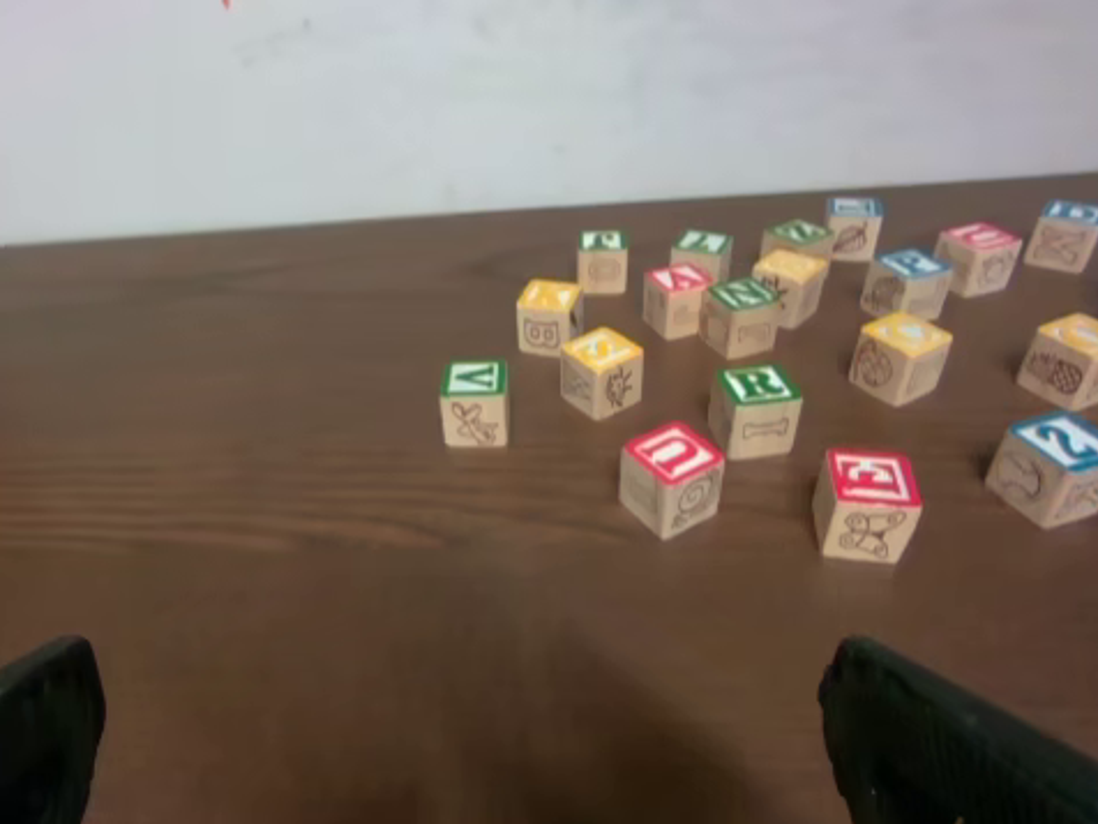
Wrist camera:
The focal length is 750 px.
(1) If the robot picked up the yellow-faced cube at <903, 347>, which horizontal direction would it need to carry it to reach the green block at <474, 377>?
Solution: Left.
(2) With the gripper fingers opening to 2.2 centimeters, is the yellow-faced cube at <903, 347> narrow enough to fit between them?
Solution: No.
